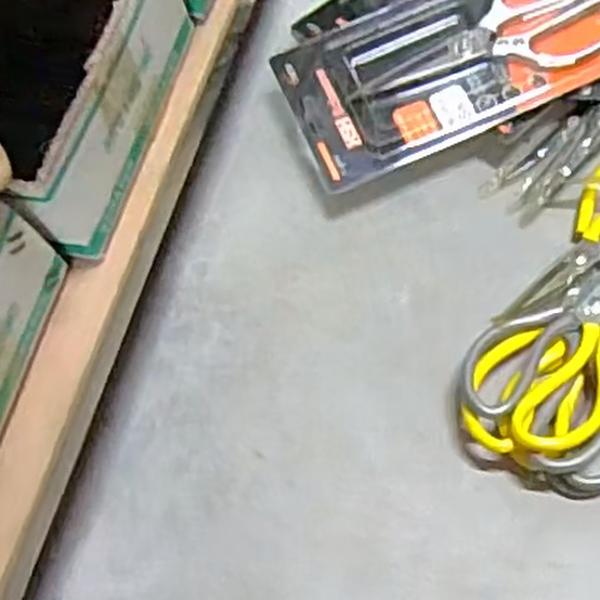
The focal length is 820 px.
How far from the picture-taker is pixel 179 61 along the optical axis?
0.57m

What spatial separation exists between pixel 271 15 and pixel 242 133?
110mm

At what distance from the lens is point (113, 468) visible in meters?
0.60

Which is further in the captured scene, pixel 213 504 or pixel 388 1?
pixel 388 1

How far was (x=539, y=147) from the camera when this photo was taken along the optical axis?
0.64m

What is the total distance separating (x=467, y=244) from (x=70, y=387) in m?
0.30

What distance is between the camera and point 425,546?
0.55 meters

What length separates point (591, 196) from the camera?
0.61 metres

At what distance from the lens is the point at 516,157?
0.64 metres

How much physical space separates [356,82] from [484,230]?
149mm

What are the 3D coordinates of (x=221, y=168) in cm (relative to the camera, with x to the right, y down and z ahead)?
(-6.0, -10.6, 68.6)

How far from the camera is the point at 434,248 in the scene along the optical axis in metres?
0.63

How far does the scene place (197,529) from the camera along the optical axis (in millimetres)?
578

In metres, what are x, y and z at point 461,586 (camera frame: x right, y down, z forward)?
(0.110, 0.193, 0.538)

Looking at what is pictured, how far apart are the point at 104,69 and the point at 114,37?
0.02 metres

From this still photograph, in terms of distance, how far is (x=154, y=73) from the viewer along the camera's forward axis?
545 millimetres

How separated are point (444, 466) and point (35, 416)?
265 millimetres

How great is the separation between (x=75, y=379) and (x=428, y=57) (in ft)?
1.14

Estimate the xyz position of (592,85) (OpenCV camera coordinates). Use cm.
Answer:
(22.7, -16.7, 61.6)
